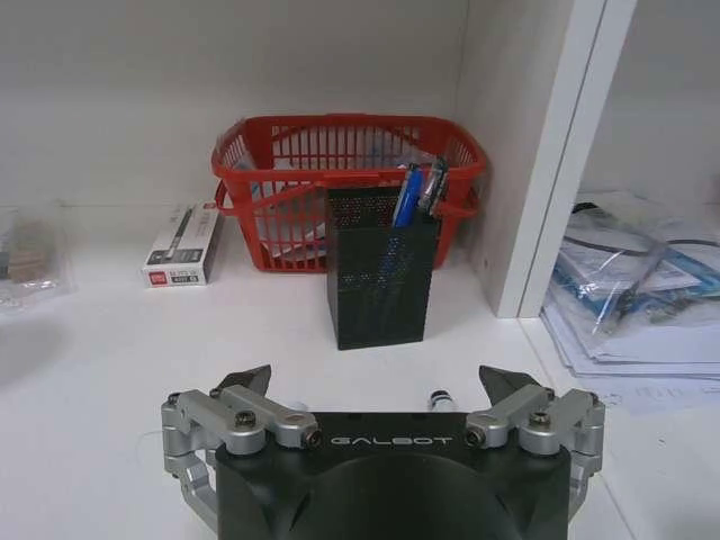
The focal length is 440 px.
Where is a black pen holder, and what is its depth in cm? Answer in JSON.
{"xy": [378, 263], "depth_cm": 31.8}
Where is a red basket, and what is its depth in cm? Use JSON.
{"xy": [356, 146], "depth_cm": 52.5}
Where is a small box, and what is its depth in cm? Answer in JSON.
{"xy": [181, 258], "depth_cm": 42.6}
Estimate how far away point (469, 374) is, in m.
0.336
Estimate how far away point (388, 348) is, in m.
0.359
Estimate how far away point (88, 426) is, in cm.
29.3
